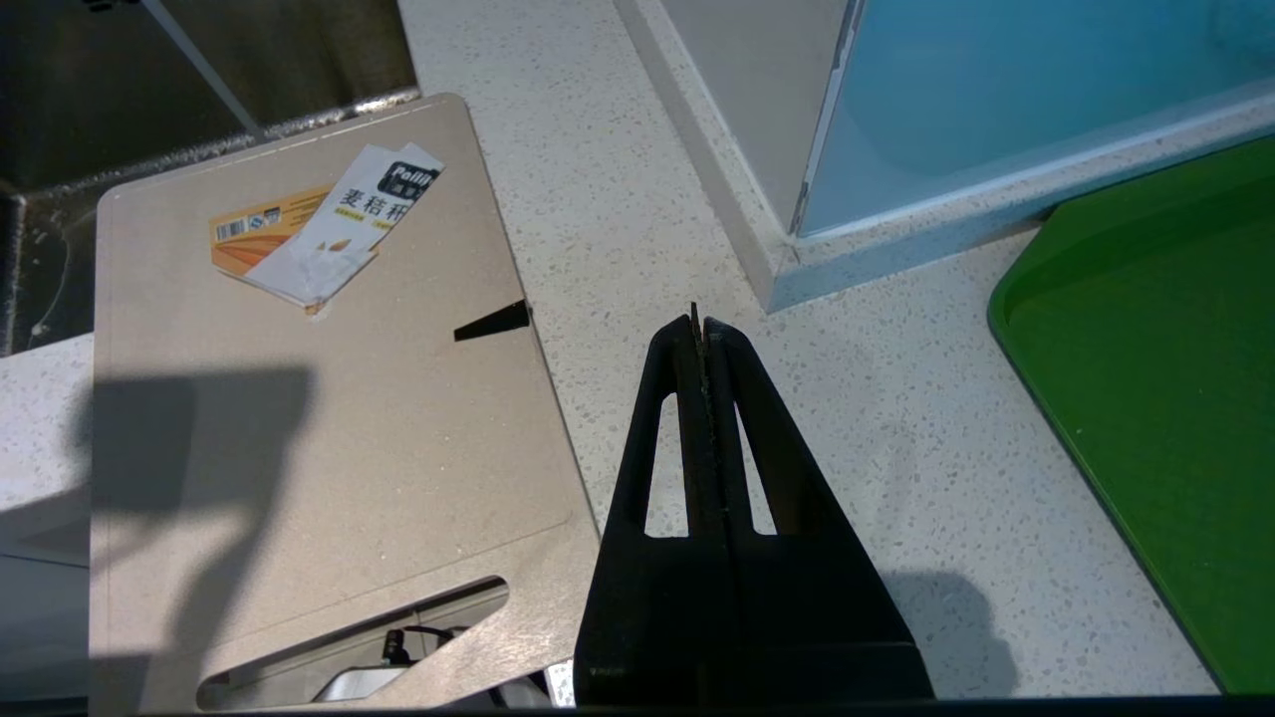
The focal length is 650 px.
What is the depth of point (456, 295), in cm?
39.6
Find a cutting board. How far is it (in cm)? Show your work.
Position in the image: (298, 417)
Opposite edges: (91, 411), (556, 396)
Size in the image = √((556 − 91)² + (411 − 396)²) = 465 px
Real size ≈ 27.4 cm
Depth = focal length × real size / size in the image = 650 × 27.4 / 465 = 38.3 cm
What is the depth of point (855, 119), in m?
0.273
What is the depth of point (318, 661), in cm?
31.8
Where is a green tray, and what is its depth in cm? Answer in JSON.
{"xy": [1166, 398], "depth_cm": 34.3}
